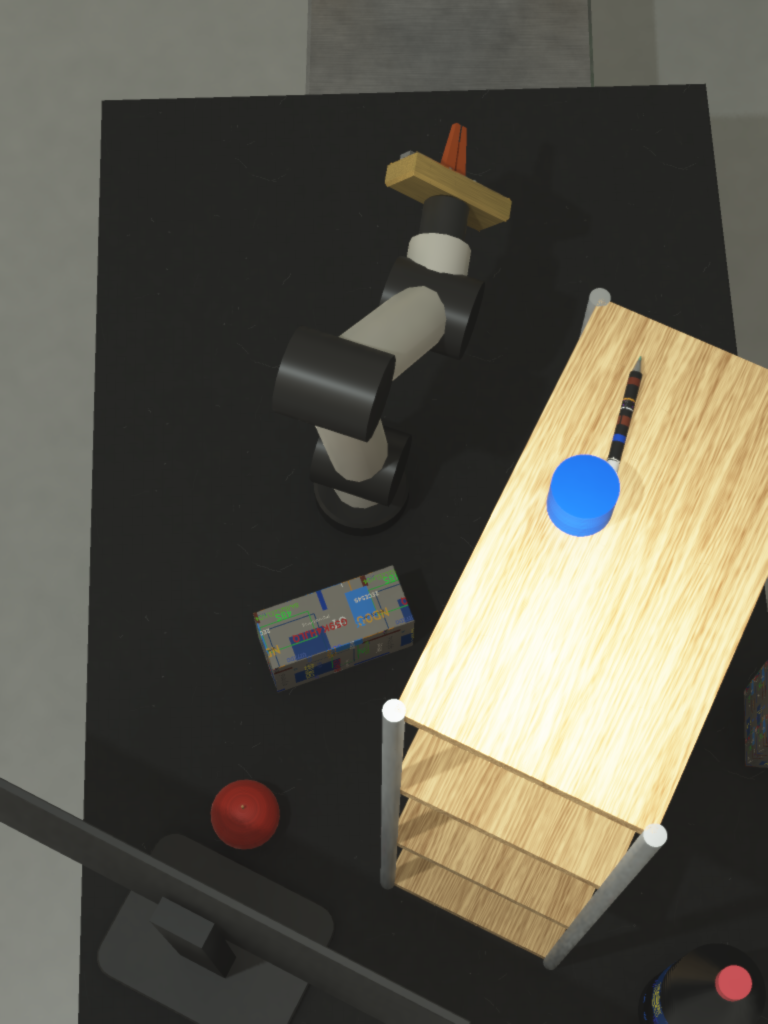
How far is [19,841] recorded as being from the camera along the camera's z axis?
271.8cm

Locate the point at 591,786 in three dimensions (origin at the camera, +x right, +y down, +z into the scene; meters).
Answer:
(0.140, 0.186, 1.187)

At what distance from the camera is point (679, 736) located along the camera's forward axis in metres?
1.199

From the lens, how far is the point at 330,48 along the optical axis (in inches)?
105.88

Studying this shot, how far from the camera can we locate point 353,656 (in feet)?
6.438

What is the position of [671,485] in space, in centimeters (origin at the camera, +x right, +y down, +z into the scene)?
(20.7, -1.9, 126.4)

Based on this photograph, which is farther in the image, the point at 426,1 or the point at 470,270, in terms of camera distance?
the point at 426,1

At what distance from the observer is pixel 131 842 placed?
1.929 metres

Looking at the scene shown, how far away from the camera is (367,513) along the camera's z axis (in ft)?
6.655

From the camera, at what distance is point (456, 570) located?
2.041m

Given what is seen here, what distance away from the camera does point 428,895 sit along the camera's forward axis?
189.3 cm

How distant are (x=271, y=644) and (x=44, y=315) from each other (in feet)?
4.320

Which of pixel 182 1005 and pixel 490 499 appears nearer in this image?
pixel 182 1005

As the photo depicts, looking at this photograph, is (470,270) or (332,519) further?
(470,270)

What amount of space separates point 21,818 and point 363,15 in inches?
60.57

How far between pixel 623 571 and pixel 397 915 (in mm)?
786

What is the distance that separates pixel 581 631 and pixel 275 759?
0.805 metres
